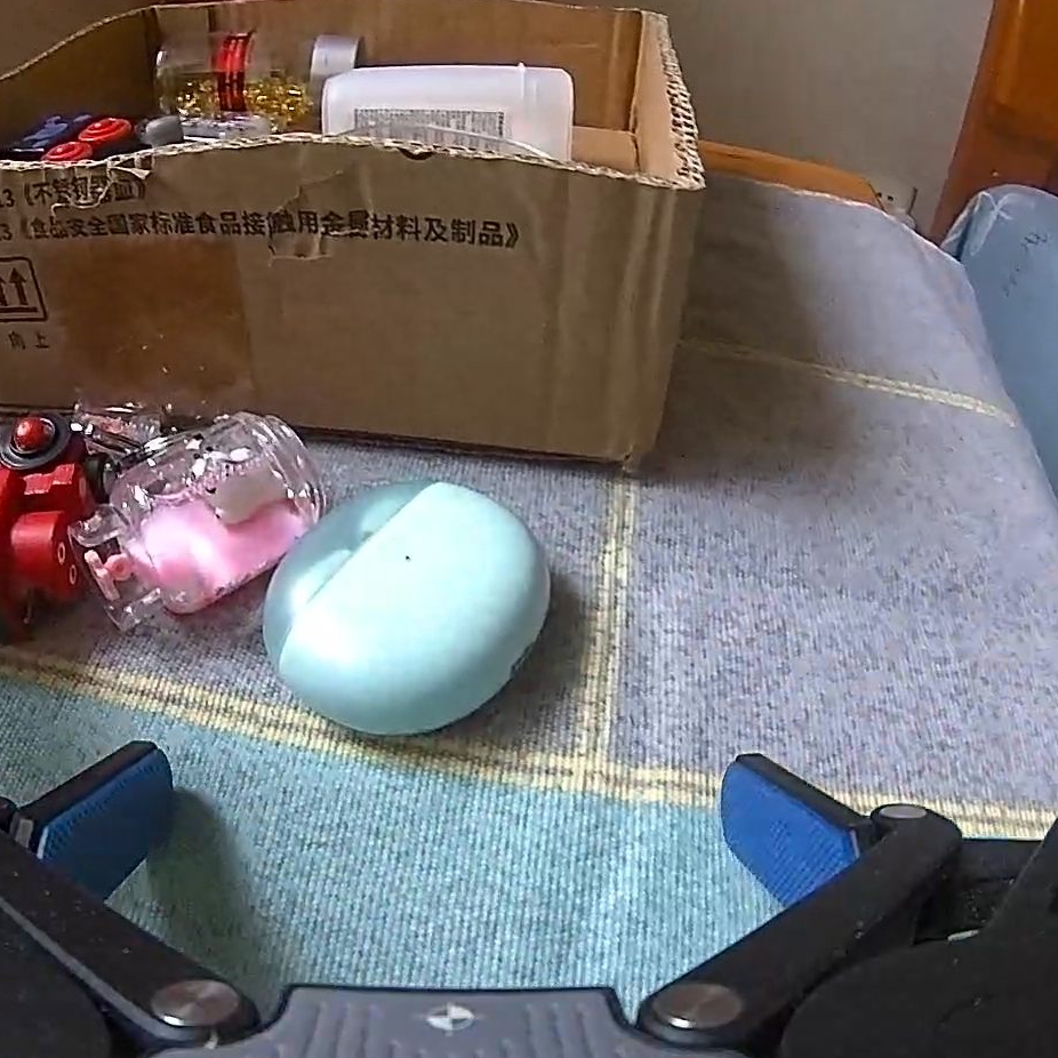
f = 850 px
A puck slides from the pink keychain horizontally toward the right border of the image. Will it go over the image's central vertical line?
yes

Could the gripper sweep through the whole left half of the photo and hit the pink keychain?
yes

